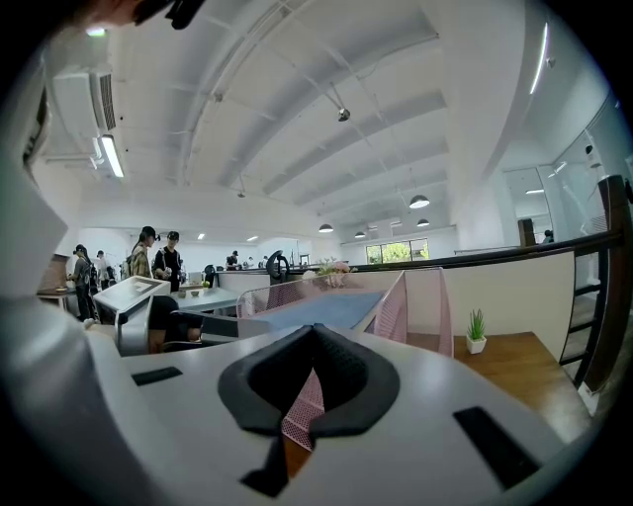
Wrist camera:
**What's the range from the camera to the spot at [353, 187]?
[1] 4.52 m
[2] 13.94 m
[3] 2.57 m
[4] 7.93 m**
[1] 4.52 m

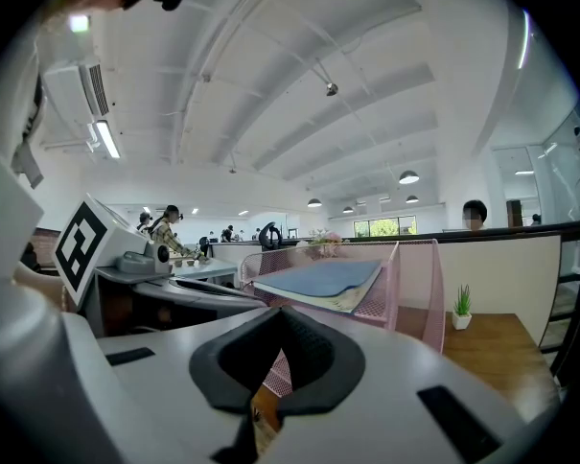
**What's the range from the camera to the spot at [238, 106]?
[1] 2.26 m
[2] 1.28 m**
[1] 2.26 m

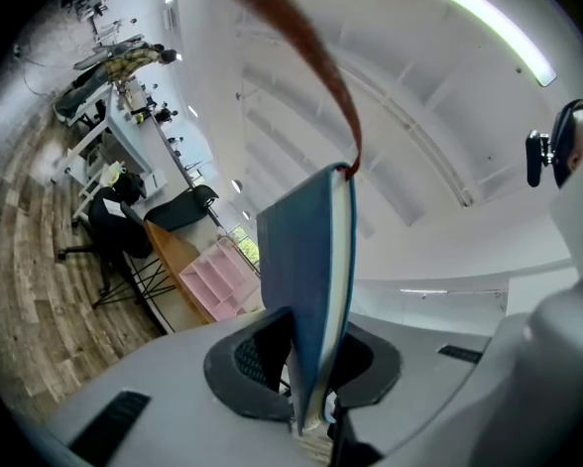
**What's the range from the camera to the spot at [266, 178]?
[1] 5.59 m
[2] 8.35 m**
[1] 5.59 m

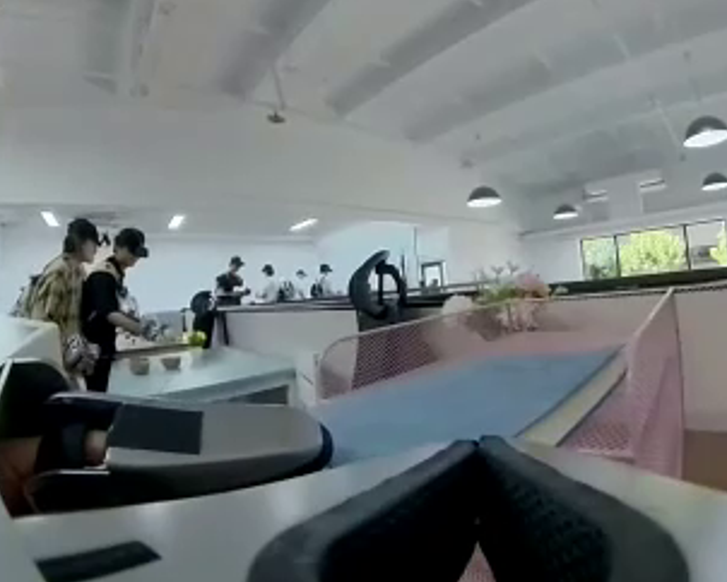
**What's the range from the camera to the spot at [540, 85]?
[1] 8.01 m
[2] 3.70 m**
[2] 3.70 m

